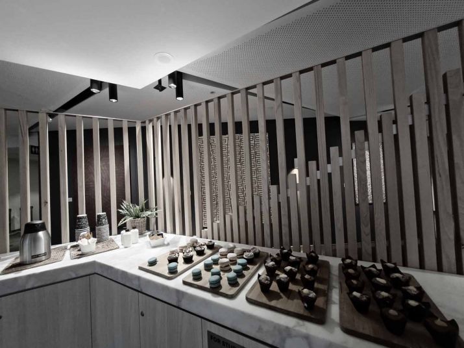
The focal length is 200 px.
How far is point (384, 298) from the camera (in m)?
0.730
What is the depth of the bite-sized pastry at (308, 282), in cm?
87.9
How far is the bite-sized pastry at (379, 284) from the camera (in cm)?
83.0
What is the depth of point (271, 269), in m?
1.020
